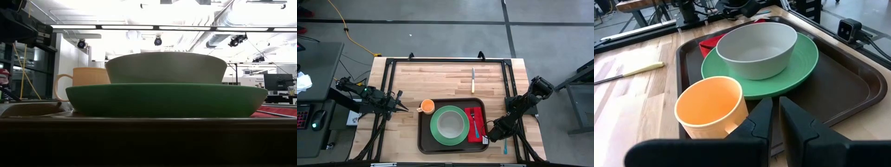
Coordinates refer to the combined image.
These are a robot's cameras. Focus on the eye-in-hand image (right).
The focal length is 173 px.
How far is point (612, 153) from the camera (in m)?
0.287
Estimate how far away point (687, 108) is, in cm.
23.3
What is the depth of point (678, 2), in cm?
63.1
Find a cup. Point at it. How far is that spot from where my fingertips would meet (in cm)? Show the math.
Where the fingertips would meet: pixel (777, 106), depth ≈ 11.0 cm
Cup: pixel (712, 106), depth ≈ 26.5 cm
Ahead = object depth − fingertip depth = 26.5 − 11.0 = 15.5 cm
Right of the fingertips ≈ -8.6 cm
Down from the fingertips ≈ 2.8 cm
Straight-line distance = √(ahead² + right² + down²) = √(15.5² + (-8.6)² + 2.8²) = 17.9 cm
